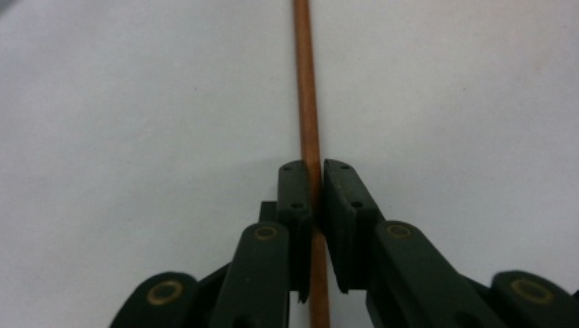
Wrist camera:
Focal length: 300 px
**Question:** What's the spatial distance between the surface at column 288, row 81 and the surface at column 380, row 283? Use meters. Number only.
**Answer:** 0.075

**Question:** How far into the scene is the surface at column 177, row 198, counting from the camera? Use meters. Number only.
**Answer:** 0.110

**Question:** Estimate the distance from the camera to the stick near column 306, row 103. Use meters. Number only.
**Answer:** 0.109

